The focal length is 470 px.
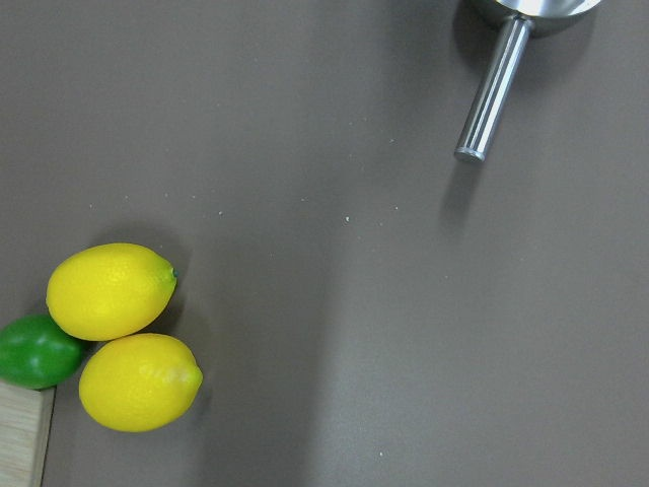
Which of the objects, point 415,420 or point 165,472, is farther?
point 165,472

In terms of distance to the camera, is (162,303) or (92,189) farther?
(92,189)

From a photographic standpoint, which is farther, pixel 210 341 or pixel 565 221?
pixel 210 341

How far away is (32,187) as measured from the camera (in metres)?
0.379

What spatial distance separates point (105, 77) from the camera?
37.1 cm

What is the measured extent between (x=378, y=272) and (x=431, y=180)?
0.078 meters

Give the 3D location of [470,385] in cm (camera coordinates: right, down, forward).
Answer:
(10.5, 10.4, 34.1)

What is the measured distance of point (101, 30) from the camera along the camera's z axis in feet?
1.219

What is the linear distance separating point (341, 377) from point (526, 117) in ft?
0.764

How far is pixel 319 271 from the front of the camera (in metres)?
0.353

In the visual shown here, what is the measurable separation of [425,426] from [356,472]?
2.46 inches

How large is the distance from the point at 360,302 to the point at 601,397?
18.2cm

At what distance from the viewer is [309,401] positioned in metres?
0.354

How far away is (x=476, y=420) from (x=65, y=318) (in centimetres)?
29.6

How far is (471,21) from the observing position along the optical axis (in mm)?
339

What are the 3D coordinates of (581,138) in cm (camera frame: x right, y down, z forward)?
(18.1, -7.3, 33.1)

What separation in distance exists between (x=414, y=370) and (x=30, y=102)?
370mm

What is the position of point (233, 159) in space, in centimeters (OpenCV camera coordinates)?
(-7.1, -6.3, 36.0)

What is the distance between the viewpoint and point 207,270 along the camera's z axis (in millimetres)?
363

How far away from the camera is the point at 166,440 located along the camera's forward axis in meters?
0.367

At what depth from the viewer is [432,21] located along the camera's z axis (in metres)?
0.342
